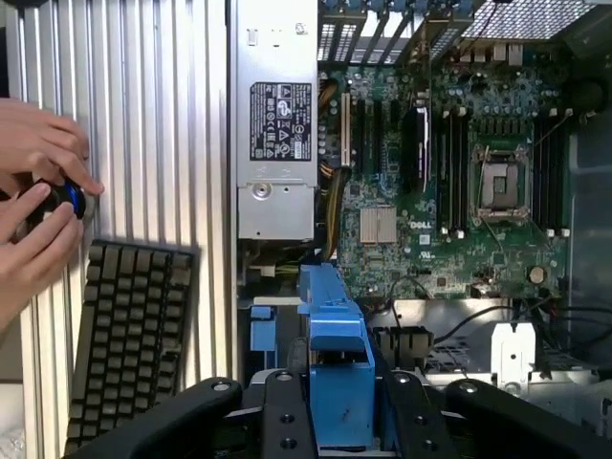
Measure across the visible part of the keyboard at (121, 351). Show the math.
Physical size: about 12.2 cm
Opposite edges: (78, 346), (181, 359)
Size in pixels = sqrt((181 - 78)^2 + (359 - 346)^2) = 104 px
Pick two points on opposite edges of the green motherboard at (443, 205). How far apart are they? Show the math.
Physical size: about 28.6 cm
Opposite edges: (442, 68), (445, 298)
Size in pixels = sqrt((445 - 442)^2 + (298 - 68)^2) = 230 px
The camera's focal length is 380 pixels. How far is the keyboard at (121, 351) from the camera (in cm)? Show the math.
Depth = focal length * physical size / size in pixels = 380 * 12.2 / 104 = 44.6 cm
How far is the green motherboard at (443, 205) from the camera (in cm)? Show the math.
Depth = focal length * physical size / size in pixels = 380 * 28.6 / 230 = 47.3 cm
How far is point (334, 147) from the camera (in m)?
0.461
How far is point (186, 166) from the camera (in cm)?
47.8
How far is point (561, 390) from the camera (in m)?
0.401
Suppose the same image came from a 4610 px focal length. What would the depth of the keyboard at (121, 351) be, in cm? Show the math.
Depth = focal length * physical size / size in pixels = 4610 * 12.2 / 104 = 540.8 cm
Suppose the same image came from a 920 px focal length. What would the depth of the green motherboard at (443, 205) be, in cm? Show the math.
Depth = focal length * physical size / size in pixels = 920 * 28.6 / 230 = 114.4 cm
